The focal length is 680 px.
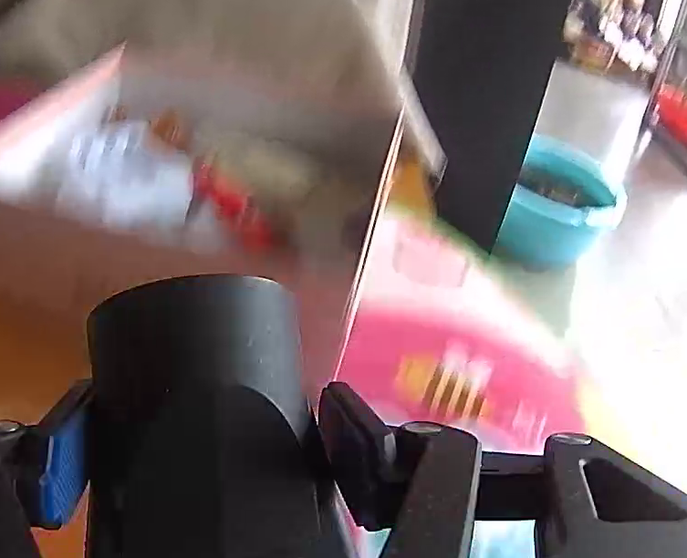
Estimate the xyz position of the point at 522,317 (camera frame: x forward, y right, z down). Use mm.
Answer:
(413, 111, 24)

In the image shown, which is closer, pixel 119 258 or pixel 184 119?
pixel 119 258

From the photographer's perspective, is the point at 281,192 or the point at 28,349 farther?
the point at 281,192

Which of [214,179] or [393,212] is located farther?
[393,212]

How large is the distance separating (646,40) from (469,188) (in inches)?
95.68

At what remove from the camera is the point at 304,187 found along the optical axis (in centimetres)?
39.8

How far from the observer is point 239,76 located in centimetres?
42.7

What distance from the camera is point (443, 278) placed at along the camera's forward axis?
1.338 ft

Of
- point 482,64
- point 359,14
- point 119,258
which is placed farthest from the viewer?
point 482,64

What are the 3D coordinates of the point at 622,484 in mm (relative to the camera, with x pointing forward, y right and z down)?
(83, 38, 27)

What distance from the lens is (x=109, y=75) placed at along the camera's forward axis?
16.40 inches

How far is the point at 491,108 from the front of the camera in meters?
1.136

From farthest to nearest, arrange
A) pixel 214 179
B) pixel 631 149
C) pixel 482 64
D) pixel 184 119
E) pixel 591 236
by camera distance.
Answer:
pixel 631 149, pixel 591 236, pixel 482 64, pixel 184 119, pixel 214 179

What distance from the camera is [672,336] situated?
1422mm

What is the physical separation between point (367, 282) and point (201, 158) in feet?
0.421

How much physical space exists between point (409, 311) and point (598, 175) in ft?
4.463

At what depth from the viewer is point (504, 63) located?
1079mm

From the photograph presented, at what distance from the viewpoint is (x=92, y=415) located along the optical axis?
120 mm

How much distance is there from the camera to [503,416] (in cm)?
32.6

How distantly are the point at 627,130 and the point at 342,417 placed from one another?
2.614m

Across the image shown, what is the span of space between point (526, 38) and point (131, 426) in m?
1.084

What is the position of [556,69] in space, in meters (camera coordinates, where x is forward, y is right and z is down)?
(2.815, 0.966, -0.892)

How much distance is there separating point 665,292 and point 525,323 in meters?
1.344
